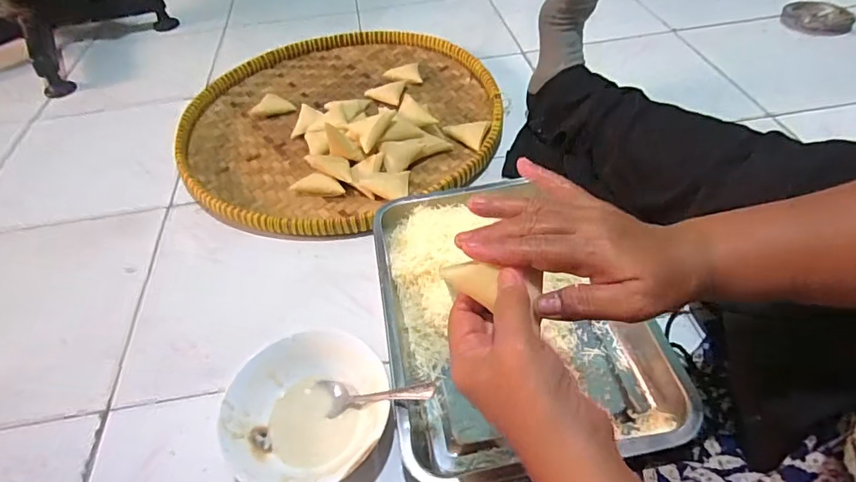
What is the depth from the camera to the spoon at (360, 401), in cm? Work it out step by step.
Opposite edges: (316, 385), (436, 385)
True size across the view ≈ 10.7 cm
Size in pixels = 436 − 316 = 120 px
Focal length ≈ 480 px
Depth = focal length × true size ÷ size in pixels = 480 × 10.7 ÷ 120 = 42.8 cm
